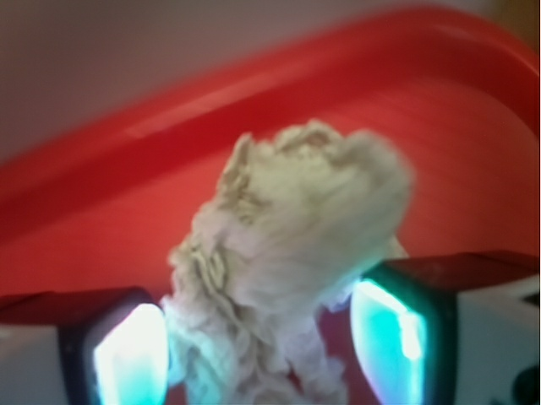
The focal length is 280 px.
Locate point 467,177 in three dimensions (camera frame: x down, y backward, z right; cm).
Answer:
(-1.0, -9.2, 7.2)

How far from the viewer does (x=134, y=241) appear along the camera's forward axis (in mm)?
95

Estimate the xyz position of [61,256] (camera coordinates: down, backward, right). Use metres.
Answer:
(0.018, -0.095, -0.069)

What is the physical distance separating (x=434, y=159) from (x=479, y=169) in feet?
0.055

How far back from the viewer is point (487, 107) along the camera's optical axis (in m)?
0.093

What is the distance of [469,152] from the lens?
0.304ft

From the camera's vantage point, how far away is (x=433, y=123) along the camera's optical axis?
0.095 meters

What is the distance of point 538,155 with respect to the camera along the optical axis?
0.089 meters

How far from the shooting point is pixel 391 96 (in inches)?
3.81

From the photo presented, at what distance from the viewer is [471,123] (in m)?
0.093

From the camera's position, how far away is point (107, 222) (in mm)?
97

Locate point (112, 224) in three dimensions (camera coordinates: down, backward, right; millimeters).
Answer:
(6, -96, -51)

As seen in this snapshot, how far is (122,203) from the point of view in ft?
0.320
